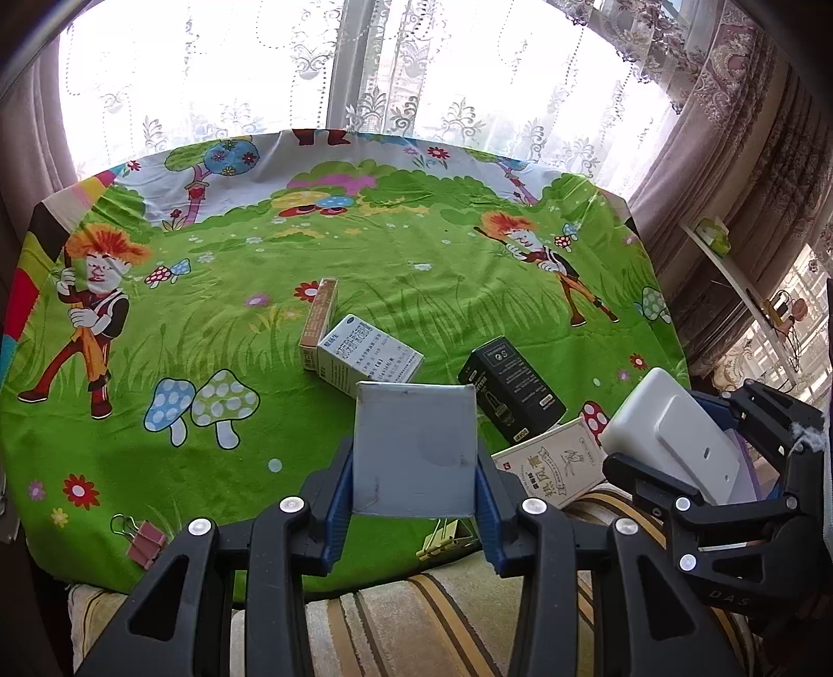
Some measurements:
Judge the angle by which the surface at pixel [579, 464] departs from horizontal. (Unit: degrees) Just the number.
2

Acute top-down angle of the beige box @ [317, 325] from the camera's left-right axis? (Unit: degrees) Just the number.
89

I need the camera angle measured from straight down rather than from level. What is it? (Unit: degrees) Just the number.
42

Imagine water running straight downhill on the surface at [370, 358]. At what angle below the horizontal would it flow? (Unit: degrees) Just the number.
2

